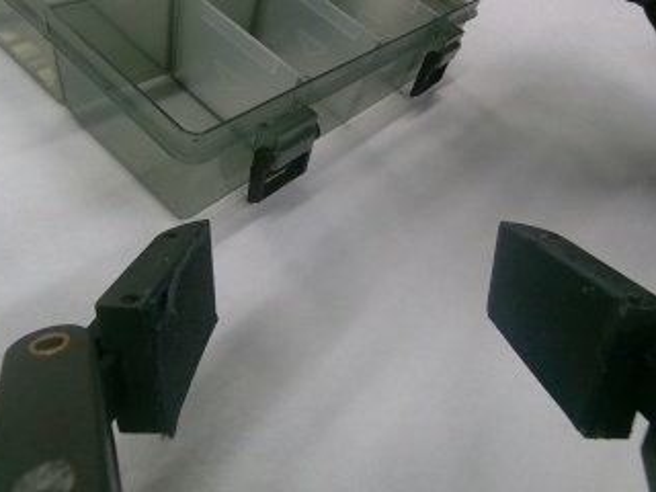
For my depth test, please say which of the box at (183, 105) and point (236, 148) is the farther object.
the box at (183, 105)
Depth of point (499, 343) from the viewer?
16.6 centimetres
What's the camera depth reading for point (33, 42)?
14.3 centimetres
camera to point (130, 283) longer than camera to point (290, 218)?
no
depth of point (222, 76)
16.7 centimetres
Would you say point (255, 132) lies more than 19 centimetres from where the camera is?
no
